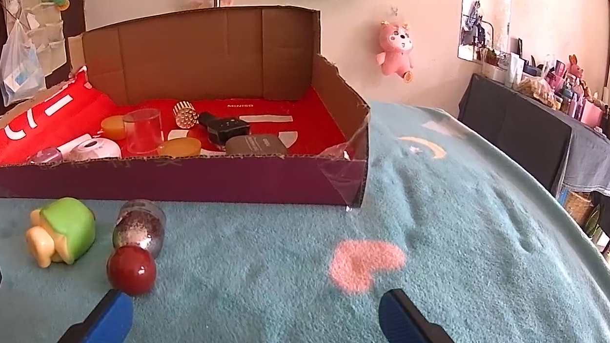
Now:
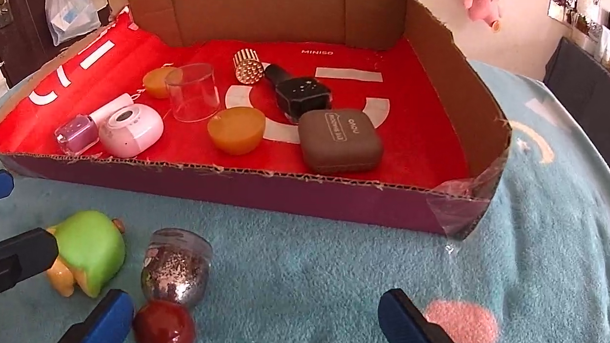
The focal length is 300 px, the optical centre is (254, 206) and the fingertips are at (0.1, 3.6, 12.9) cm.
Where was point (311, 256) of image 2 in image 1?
[241, 224]
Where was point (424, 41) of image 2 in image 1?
[324, 85]
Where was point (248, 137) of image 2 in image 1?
[188, 153]
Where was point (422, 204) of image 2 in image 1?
[316, 171]
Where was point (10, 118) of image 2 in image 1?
out of view
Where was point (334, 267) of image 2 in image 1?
[259, 228]
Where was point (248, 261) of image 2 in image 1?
[193, 231]
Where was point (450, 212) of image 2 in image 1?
[340, 176]
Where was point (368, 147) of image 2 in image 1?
[277, 150]
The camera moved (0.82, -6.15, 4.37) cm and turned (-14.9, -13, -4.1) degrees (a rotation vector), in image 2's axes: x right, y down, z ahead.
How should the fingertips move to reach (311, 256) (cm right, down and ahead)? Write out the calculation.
In image 1: (241, 224)
Lens distortion: small
With the camera's turn undone = (241, 224) rotated by (14.9, 13, 4.1) degrees = (312, 146)
Disparity in y = 146 - 256 = -110 px
Pixels from centre = 146 - 206 = -60 px
Depth = (focal length × move down - pixels from centre × move ahead) / disparity = (300 × (-6.15) - (-60) × 4.37) / (-110) = (-1845 - (-262.2)) / (-110) = -1582.8 / (-110) = 14.4 cm
Right of the camera = (x - centre x) × depth / focal length = (311 - 254) × 14.4 / 300 = 2.7 cm
Down from the camera = (y - centre y) × depth / focal length = (256 - 206) × 14.4 / 300 = 2.4 cm
From the fingertips = (right, down, depth) - fingertips = (2.7, 2.4, 14.4) - (0.1, 3.6, 12.9) = (2.6, -1.2, 1.5) cm
Between the fingers? no
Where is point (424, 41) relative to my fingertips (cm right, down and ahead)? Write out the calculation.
In image 1: (324, 85)
Lens distortion: too large to triangulate
Estimated depth ≈ 19.2 cm
Right of the camera ≈ 14.1 cm
Down from the camera ≈ -13.7 cm
From the fingertips = (right, down, depth) - fingertips = (14.1, -13.7, 19.2) - (0.1, 3.6, 12.9) = (14.0, -17.3, 6.3) cm
Between the fingers? no
